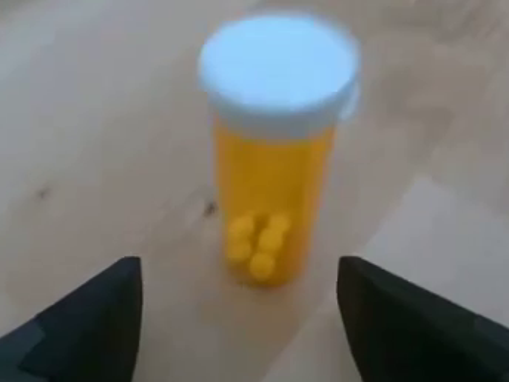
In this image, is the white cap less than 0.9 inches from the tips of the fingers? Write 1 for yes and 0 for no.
0

